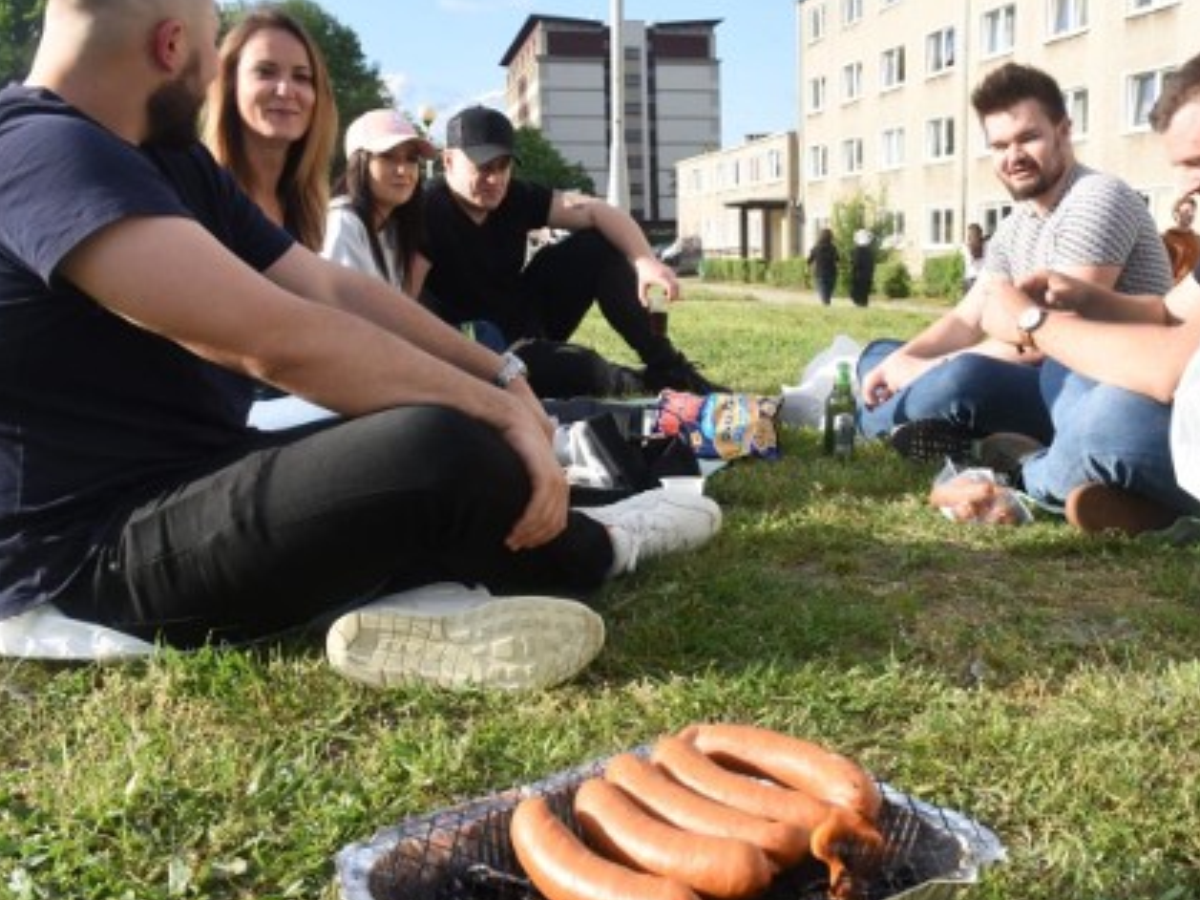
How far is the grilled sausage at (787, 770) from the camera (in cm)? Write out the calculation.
Endpoints: (689, 729), (880, 801)
True size ~ 30.2 cm
Size in pixels = sqrt((880 - 689)**2 + (801 - 729)**2) = 204 px
Focal length ~ 1170 px
Depth = focal length * true size / size in pixels = 1170 * 30.2 / 204 = 173.2 cm
